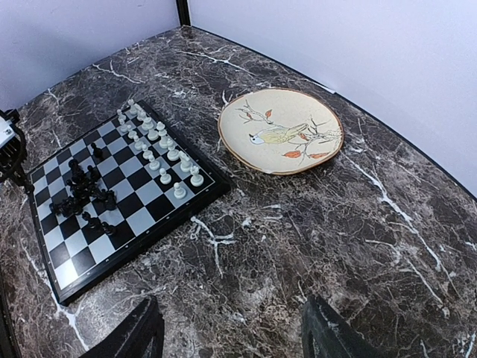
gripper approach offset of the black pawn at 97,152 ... 30.8 cm
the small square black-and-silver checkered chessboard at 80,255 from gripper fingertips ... 28.2 cm
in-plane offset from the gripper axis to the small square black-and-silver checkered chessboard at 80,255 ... left 20.1 cm, down 12.6 cm
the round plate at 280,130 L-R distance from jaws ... right 7.7 cm
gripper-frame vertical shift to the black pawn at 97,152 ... down 3.9 cm
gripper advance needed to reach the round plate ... 33.7 cm
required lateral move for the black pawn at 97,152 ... left
